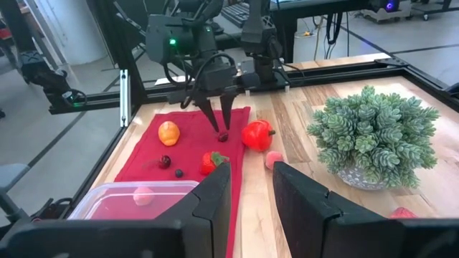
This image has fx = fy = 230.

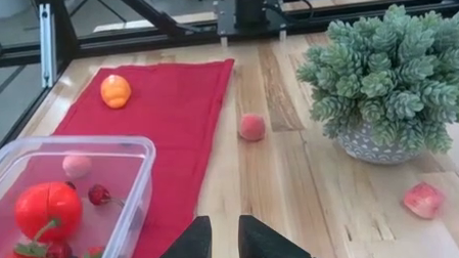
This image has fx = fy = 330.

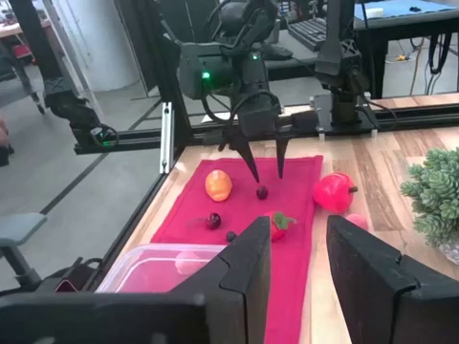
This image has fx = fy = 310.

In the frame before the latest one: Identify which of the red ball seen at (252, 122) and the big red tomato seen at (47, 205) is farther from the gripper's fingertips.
the red ball
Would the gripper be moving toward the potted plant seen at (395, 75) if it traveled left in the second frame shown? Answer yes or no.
no
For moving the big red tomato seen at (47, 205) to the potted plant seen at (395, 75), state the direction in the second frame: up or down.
up
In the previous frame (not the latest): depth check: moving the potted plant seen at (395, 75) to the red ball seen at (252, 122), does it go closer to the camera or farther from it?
farther
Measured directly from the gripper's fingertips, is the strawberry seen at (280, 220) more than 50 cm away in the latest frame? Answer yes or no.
no
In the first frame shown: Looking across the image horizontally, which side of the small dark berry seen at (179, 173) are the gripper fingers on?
right
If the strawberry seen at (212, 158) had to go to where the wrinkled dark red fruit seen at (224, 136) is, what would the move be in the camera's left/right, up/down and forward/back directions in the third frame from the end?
1.7 cm right; 3.7 cm up; 8.5 cm forward
